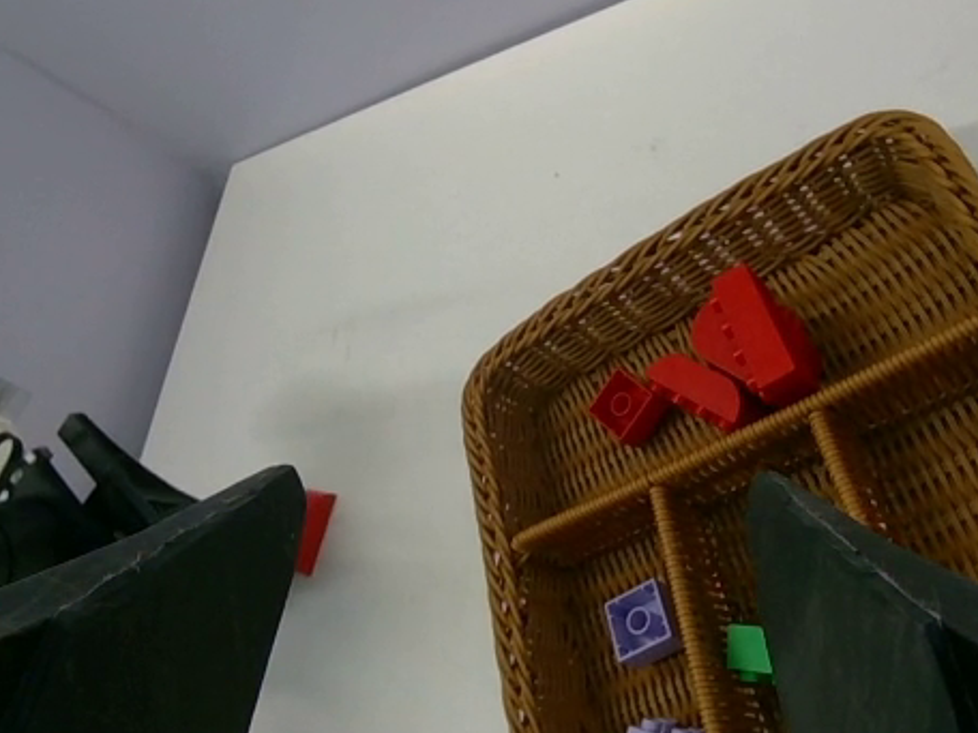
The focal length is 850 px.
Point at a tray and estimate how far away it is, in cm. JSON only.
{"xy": [970, 404], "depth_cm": 37.6}
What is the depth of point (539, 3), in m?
0.662
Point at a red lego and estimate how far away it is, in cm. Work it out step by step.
Pixel: (627, 408)
Opposite edges: (602, 388), (652, 429)
Apparent size = √((652 - 602)² + (429 - 388)²) = 65 px
Physical size ≈ 3.8 cm
Distance = focal length · physical size / apparent size = 850 · 3.8 / 65 = 49.7 cm
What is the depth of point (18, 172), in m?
0.818
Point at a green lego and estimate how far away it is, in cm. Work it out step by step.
Pixel: (745, 646)
Opposite edges: (749, 626), (749, 680)
Apparent size = 680 - 626 = 54 px
Physical size ≈ 2.3 cm
Distance = focal length · physical size / apparent size = 850 · 2.3 / 54 = 36.2 cm
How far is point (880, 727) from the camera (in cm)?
8.8
